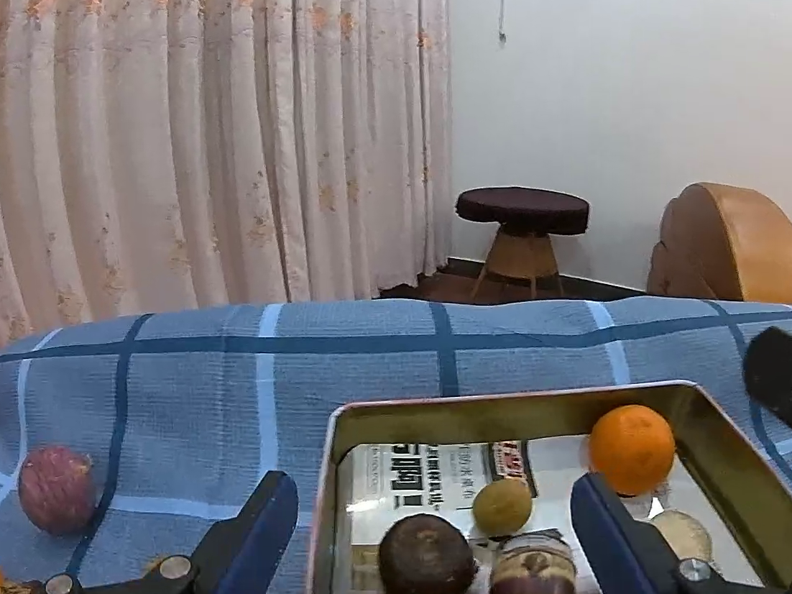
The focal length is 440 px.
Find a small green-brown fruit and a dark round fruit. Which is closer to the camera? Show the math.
Small green-brown fruit: pixel (501, 506), depth ~ 18.9 cm
Dark round fruit: pixel (425, 561), depth ~ 15.7 cm
Comparison: 15.7 < 18.9
Closer: dark round fruit
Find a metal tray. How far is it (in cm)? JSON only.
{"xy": [765, 492], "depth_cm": 15.6}
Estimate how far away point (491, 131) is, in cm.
219.4
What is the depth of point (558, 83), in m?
1.923
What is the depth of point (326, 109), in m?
1.367
